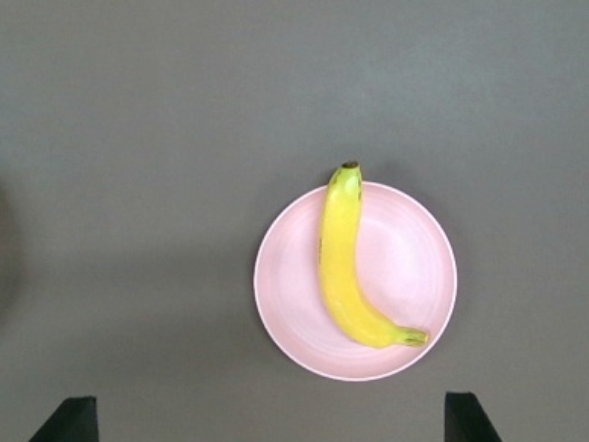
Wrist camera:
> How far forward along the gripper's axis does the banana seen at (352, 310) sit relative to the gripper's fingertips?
394 mm
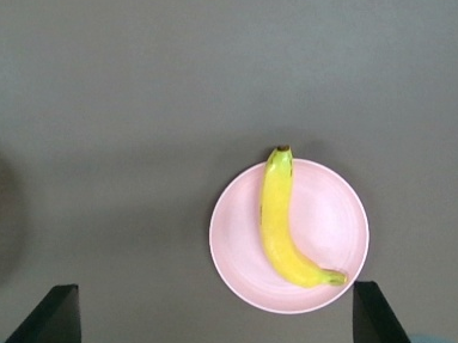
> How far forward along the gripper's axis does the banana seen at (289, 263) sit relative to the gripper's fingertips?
388 mm
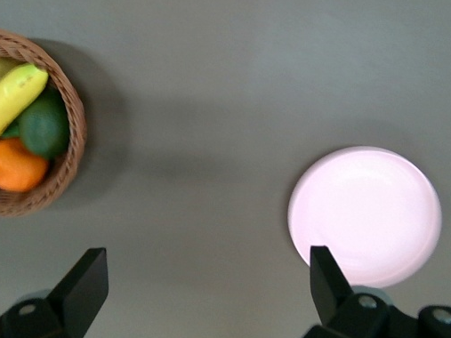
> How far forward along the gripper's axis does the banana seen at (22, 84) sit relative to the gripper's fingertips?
253 mm
